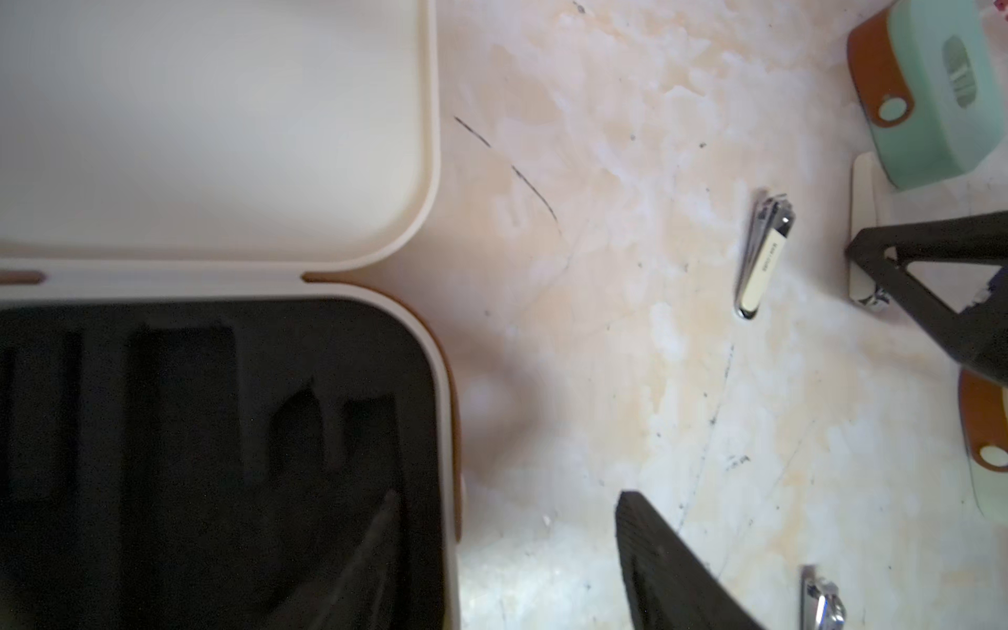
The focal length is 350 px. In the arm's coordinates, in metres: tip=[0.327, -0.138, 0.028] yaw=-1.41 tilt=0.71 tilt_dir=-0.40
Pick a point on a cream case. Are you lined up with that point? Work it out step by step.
Cream case: at (218, 136)
Spot straight below the gripper: (488, 491)
Gap right in the image ≈ -0.074 m
Gap up in the image ≈ 0.091 m
Image right, in the arm's axes = (cos(yaw), sin(yaw)) = (cos(-1.41), sin(-1.41)) = (0.160, -0.987)
Image up, in the arm's axes = (-sin(yaw), cos(yaw)) = (0.987, 0.160)
Move = gap right × image right + gap up × image up = -0.074 × (0.160, -0.987) + 0.091 × (0.987, 0.160) = (0.078, 0.088) m
Target = tip + move = (0.327, -0.138) + (0.078, 0.088) = (0.405, -0.050) m
Length of the move = √(0.078² + 0.088²) = 0.118 m
Lined up (within 0.02 m)? 0.118 ≥ 0.02, so no
